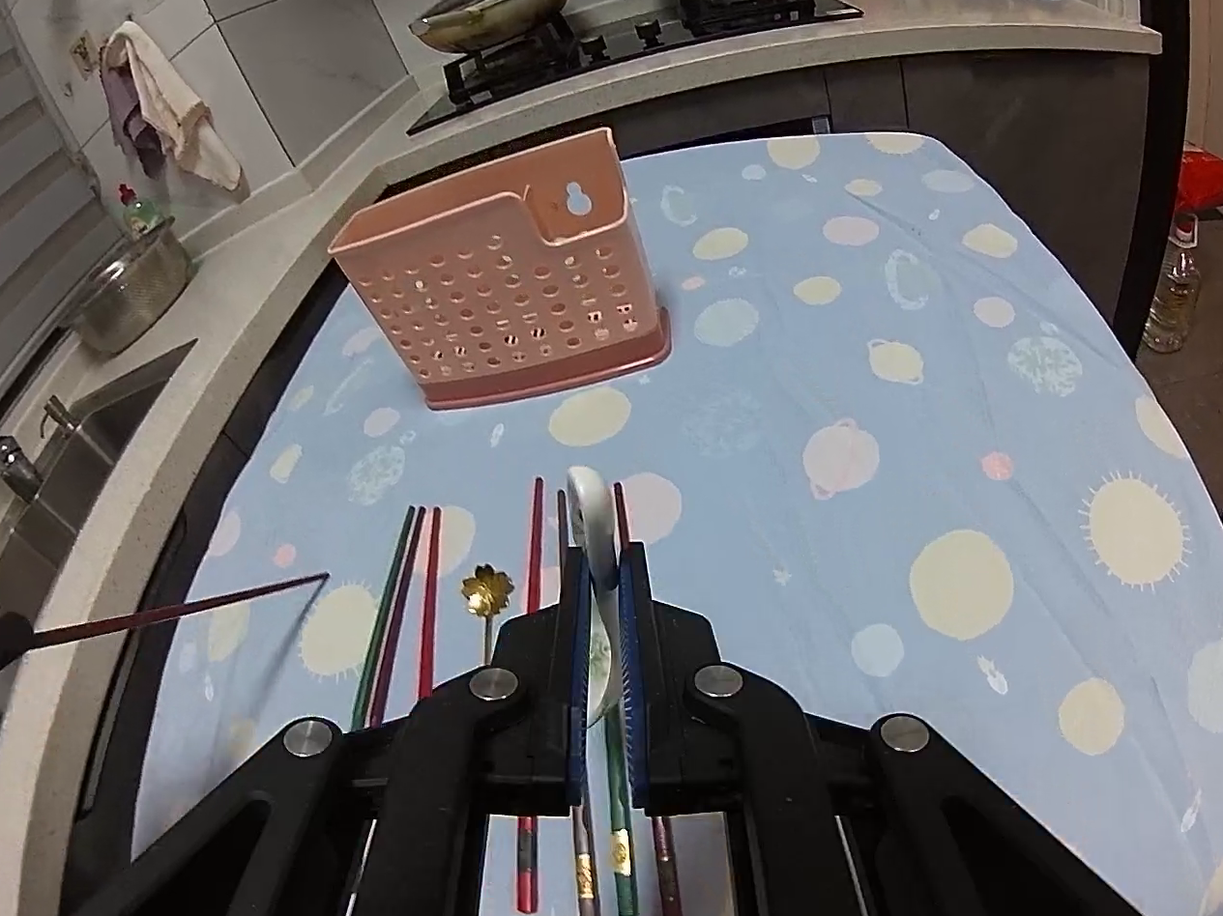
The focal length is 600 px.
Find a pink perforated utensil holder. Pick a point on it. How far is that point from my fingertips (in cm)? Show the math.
Where the fingertips would meet: pixel (611, 583), depth ~ 12.9 cm
Pink perforated utensil holder: pixel (503, 276), depth ~ 34.4 cm
Ahead = object depth - fingertip depth = 34.4 - 12.9 = 21.5 cm
Right of the fingertips ~ -6.2 cm
Down from the fingertips ~ -12.0 cm
Distance = sqrt(ahead**2 + right**2 + down**2) = sqrt(21.5**2 + (-6.2)**2 + (-12.0)**2) = 25.4 cm
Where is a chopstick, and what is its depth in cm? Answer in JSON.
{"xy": [663, 844], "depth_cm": 19.7}
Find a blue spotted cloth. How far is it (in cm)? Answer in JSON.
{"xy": [894, 455], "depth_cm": 28.8}
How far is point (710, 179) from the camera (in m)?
0.540
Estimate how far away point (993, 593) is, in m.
0.222
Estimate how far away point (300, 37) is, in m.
0.830
